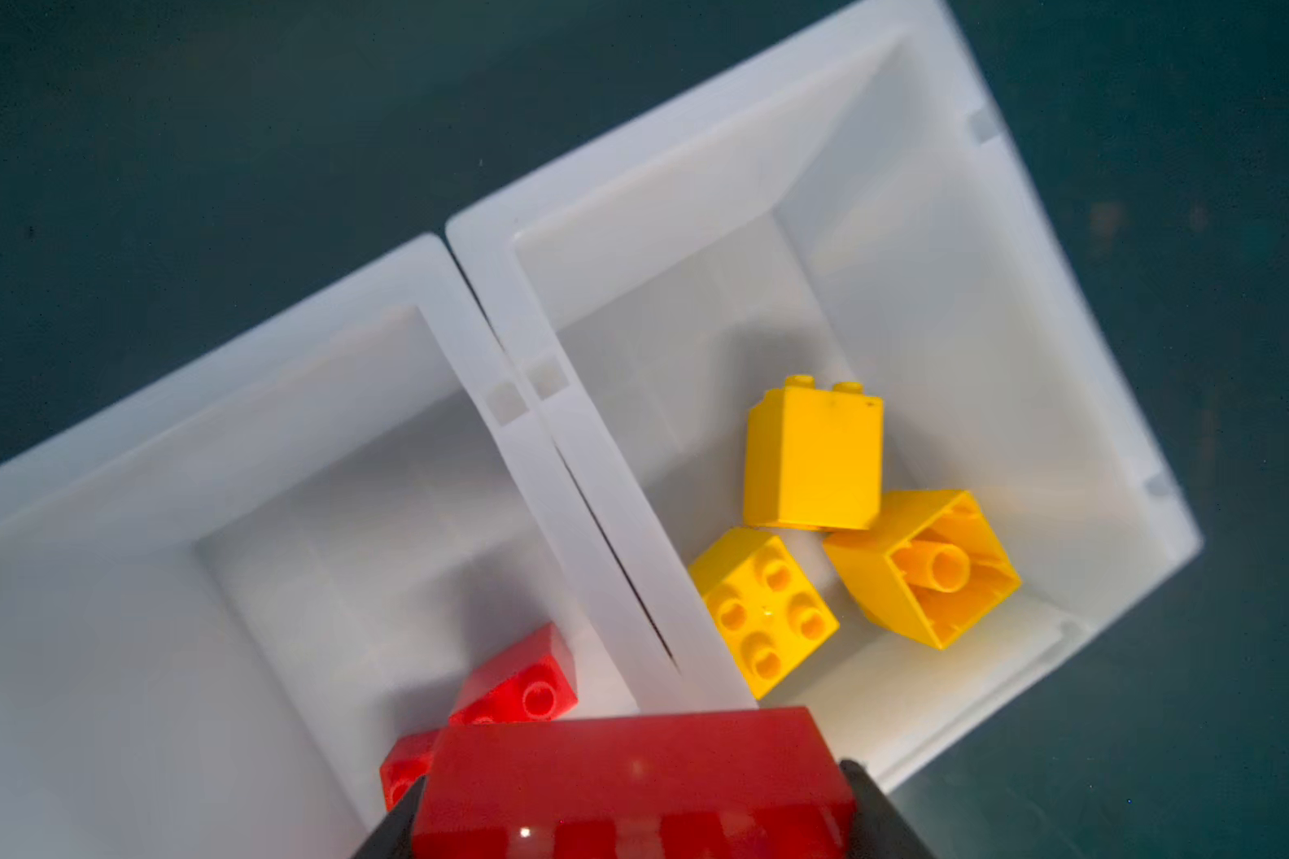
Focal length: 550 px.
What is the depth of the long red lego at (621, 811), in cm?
7.4
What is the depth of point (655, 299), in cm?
18.8
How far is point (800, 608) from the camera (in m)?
0.150
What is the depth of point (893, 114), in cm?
12.8
